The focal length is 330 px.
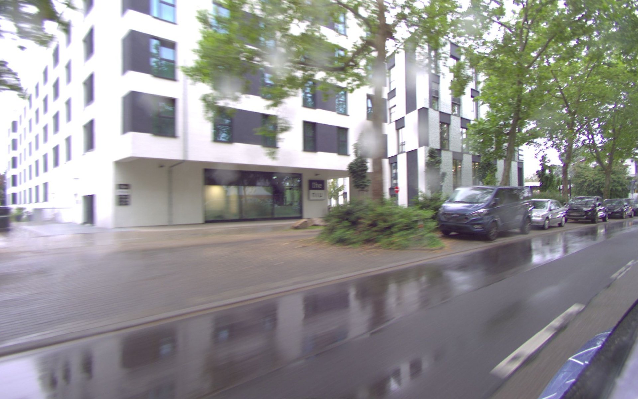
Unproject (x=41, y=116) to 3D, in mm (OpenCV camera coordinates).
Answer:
(-31173, -8732, 37609)

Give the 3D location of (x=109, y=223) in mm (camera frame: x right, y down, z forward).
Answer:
(-11936, 1558, 19205)

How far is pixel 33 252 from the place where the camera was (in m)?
9.51

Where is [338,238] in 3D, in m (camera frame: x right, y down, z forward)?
(0.77, 1.33, 10.54)

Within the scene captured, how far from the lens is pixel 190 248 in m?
9.80

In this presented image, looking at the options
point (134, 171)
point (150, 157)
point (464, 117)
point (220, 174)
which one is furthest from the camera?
point (464, 117)

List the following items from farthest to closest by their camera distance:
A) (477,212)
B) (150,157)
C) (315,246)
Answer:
1. (150,157)
2. (477,212)
3. (315,246)

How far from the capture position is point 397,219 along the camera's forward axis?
1032cm

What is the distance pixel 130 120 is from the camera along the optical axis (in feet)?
55.1

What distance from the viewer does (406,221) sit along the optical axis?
10.6 m

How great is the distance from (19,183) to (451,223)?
69.8 m

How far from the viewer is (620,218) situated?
72.2ft

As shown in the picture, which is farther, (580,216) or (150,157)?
(580,216)

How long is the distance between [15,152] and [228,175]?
5845 centimetres

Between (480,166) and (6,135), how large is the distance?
8367 centimetres

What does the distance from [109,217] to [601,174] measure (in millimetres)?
70312

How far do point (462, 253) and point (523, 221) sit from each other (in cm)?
651

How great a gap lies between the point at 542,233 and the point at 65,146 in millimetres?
34953

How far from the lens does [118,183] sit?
19.0 meters

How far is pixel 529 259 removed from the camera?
813 centimetres

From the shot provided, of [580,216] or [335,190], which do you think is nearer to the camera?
[580,216]

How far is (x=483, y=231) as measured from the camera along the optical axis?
458 inches

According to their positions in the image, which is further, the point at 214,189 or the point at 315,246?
the point at 214,189
